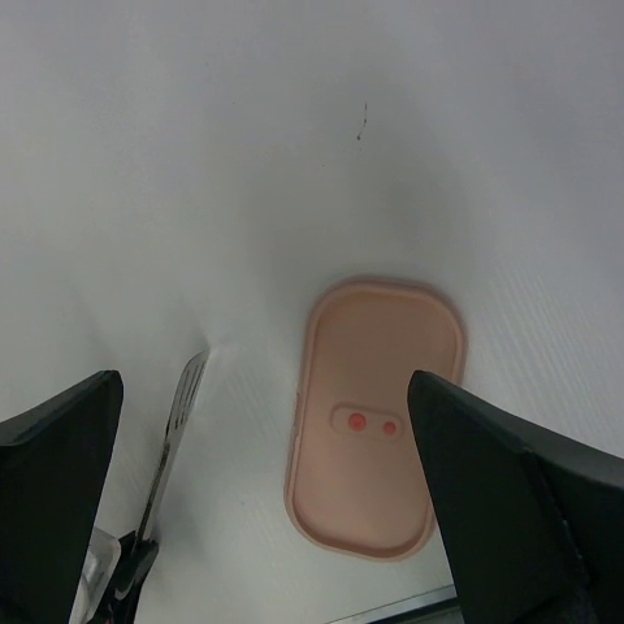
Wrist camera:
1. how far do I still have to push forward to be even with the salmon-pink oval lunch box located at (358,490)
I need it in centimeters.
5.0
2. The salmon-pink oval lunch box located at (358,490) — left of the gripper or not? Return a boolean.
False
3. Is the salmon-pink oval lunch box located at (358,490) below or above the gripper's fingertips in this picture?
Below
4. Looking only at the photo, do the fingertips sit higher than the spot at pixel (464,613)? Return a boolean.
True
